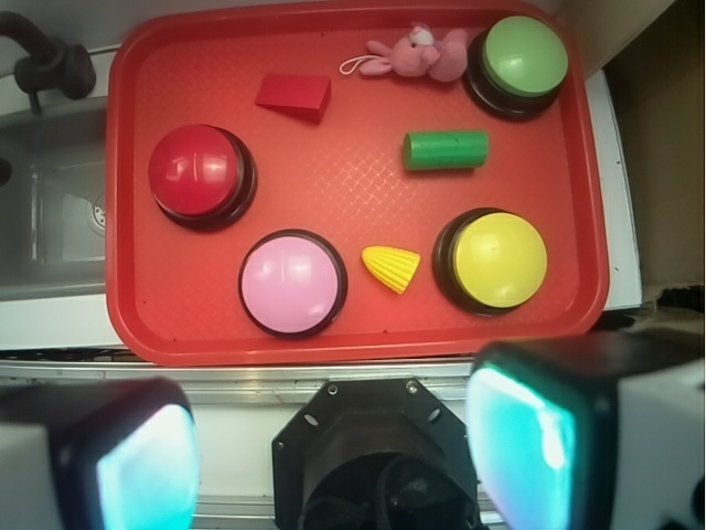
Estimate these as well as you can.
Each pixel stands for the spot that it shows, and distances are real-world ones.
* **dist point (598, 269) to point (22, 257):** 0.497 meters
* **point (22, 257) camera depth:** 0.301 meters
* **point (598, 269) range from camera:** 0.292 meters
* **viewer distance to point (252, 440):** 0.291 meters
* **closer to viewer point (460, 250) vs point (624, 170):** point (460, 250)
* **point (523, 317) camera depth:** 0.302 meters
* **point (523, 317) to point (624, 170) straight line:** 0.174 meters
